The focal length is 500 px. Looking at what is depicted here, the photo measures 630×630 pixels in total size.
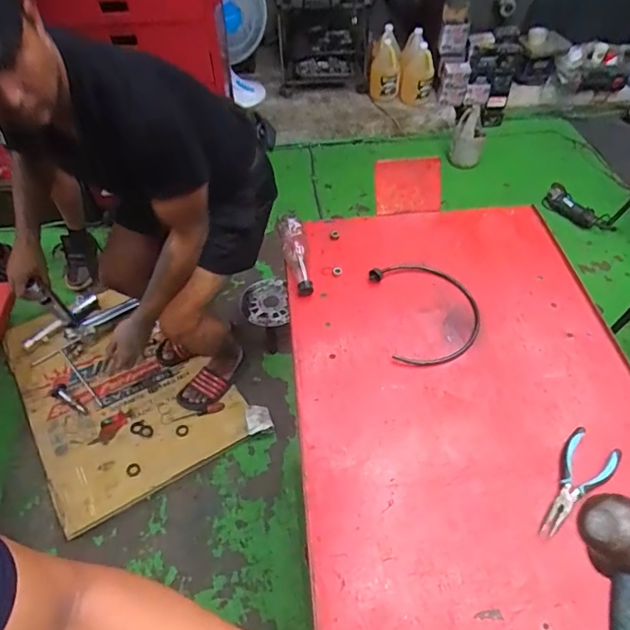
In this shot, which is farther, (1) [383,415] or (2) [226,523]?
(2) [226,523]

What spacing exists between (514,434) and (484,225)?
0.492 m

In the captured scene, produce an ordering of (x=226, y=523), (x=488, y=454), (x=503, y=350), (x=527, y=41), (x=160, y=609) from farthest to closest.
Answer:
(x=527, y=41), (x=226, y=523), (x=503, y=350), (x=488, y=454), (x=160, y=609)

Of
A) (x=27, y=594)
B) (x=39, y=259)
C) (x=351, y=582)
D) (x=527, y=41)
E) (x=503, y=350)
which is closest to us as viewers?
(x=27, y=594)

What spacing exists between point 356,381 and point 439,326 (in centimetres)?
20.1

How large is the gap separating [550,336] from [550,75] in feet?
6.359

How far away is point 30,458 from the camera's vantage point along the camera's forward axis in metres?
1.489

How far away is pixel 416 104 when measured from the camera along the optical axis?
2.324 meters

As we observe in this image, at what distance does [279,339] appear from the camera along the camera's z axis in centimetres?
165.4

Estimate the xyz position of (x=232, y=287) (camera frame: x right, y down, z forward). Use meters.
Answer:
(-0.312, -0.103, 1.868)

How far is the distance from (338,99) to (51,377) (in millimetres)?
1739

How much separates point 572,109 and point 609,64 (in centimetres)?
23.5

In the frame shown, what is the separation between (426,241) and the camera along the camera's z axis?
41.53 inches

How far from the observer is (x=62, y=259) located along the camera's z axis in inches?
74.91

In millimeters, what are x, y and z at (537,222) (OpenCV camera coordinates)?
(488, -203, 1084)

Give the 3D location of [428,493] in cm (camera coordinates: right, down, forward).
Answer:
(16.9, 26.6, 74.0)

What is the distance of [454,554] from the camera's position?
688mm

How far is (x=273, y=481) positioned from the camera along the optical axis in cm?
142.3

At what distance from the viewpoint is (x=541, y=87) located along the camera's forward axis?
7.770ft

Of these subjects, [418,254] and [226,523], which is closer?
[418,254]

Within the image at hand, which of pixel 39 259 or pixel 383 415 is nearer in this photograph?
pixel 383 415

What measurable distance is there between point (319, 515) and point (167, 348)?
1.047m

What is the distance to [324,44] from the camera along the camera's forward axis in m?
2.342
